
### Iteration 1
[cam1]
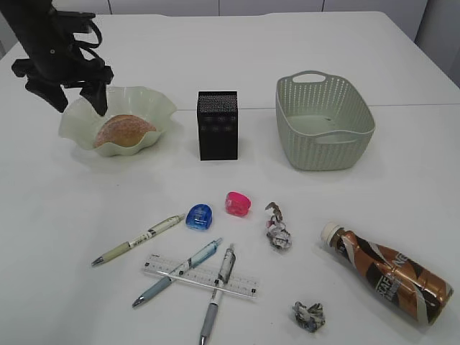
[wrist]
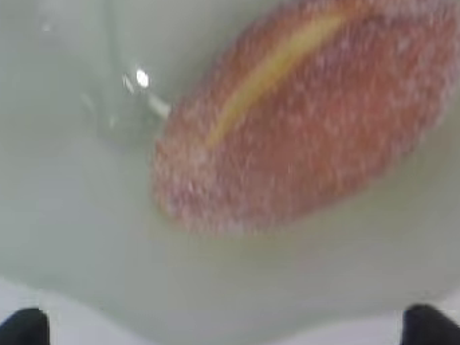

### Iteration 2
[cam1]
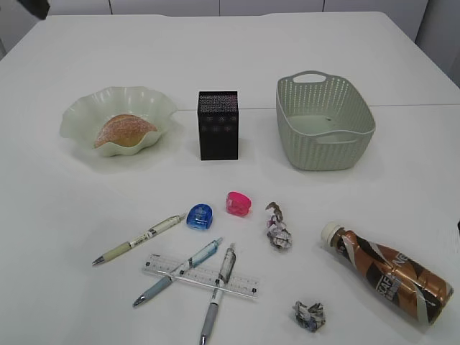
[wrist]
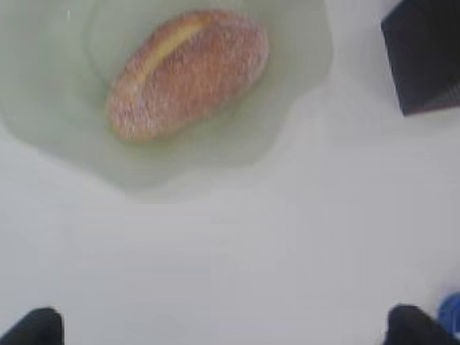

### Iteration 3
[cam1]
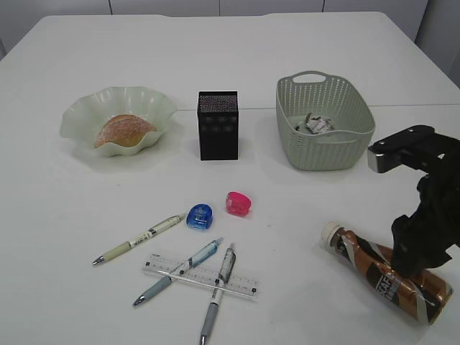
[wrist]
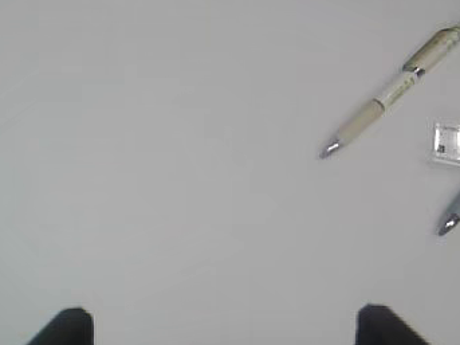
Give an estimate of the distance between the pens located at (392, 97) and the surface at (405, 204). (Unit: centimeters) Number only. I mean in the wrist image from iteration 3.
7.4
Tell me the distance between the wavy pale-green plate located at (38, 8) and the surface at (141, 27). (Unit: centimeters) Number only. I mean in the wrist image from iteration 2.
6.7
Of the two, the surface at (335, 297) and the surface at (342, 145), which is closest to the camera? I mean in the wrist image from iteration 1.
surface at (342, 145)
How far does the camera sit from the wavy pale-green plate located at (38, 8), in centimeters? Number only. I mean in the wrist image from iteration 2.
41.6
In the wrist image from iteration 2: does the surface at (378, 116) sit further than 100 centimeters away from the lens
No
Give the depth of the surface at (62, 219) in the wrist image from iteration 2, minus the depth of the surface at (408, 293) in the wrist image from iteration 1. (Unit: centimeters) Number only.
17.0
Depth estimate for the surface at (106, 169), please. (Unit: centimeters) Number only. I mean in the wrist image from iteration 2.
42.5
